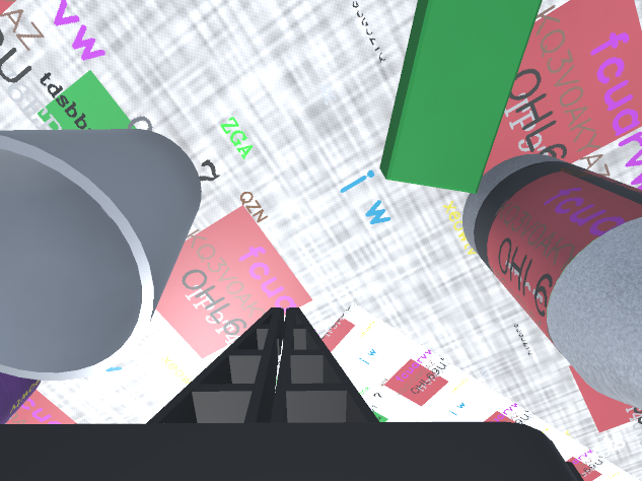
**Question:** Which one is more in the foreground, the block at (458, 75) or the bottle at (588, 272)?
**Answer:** The bottle

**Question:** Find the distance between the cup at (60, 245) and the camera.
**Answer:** 5.8 in

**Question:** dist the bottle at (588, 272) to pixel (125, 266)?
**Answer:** 6.2 in

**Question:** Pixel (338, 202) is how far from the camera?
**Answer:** 6.9 in

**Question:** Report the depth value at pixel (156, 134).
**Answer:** 6.3 in

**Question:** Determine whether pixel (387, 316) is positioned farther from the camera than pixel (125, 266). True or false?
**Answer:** True

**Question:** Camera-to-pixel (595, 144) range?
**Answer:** 6.5 in

